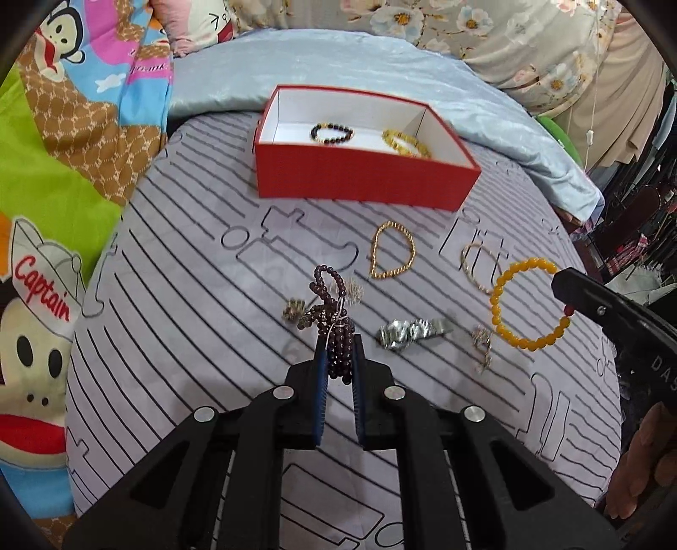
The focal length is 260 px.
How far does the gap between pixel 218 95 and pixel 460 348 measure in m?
0.47

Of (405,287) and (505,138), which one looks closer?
(405,287)

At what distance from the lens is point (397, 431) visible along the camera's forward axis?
0.07 m

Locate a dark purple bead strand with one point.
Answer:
[328,313]

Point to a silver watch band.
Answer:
(412, 332)

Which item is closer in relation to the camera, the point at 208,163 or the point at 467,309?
the point at 467,309

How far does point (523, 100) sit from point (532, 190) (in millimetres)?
960

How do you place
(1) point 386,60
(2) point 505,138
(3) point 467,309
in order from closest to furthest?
(3) point 467,309
(2) point 505,138
(1) point 386,60

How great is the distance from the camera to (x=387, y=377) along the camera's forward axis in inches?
3.53

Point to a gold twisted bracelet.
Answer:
(391, 256)

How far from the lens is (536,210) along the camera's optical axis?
0.33 metres

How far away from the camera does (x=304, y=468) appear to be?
135mm

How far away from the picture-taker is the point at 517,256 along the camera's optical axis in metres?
0.26

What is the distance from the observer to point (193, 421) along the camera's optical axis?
62 mm

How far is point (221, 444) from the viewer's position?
6.3 cm

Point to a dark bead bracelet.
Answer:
(332,132)

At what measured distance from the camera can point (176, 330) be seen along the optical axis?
167mm

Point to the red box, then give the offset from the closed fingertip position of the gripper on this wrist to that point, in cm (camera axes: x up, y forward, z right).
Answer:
(360,178), offset (12.6, 10.3, 2.1)

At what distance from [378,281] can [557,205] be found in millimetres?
590

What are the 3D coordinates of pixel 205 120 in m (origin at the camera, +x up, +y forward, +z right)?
(0.245, 0.321, -0.210)

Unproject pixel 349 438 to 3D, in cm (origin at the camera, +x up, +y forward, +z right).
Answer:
(-11.1, 15.1, 0.8)

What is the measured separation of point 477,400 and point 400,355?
0.08m
